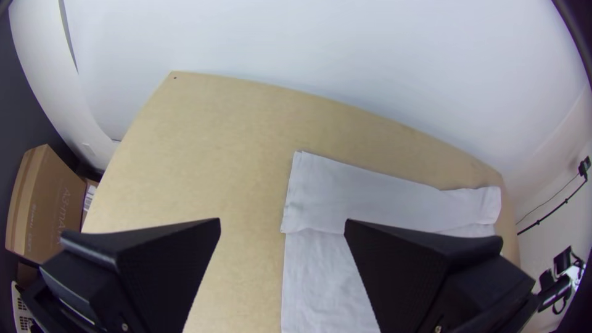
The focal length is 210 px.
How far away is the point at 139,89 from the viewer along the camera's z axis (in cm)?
47.4

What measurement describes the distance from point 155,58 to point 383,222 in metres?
0.59

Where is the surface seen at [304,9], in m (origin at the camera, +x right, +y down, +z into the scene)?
(0.040, -0.291, 0.308)

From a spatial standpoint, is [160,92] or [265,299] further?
[160,92]

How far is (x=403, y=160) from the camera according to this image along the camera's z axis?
411 millimetres

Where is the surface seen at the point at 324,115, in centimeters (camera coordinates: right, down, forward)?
(8.7, -11.1, 42.7)

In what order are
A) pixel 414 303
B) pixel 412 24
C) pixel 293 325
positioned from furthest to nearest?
pixel 412 24
pixel 293 325
pixel 414 303

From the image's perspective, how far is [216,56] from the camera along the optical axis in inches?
15.85

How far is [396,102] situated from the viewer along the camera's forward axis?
1.512 feet

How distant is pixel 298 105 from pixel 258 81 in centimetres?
11.7

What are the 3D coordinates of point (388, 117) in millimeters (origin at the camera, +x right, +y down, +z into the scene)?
(280, -136, 507)

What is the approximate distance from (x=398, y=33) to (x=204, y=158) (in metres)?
0.43

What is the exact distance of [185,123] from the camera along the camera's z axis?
348 mm

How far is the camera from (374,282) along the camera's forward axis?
7.4 centimetres

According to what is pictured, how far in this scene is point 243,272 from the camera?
0.796ft

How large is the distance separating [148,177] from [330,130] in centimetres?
33.6

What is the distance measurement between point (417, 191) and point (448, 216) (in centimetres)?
11.0

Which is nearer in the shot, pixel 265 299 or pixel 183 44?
pixel 265 299

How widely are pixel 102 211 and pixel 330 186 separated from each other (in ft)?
1.20

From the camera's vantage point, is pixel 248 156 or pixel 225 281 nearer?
pixel 225 281

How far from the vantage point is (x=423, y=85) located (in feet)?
1.32

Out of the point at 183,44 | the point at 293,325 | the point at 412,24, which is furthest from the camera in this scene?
the point at 183,44

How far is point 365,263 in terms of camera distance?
84 mm
